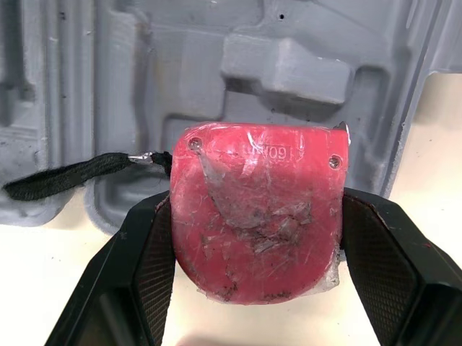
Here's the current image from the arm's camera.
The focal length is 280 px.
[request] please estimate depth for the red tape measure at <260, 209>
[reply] Roughly 8.5 cm.
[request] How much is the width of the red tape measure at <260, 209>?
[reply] Roughly 5.3 cm.
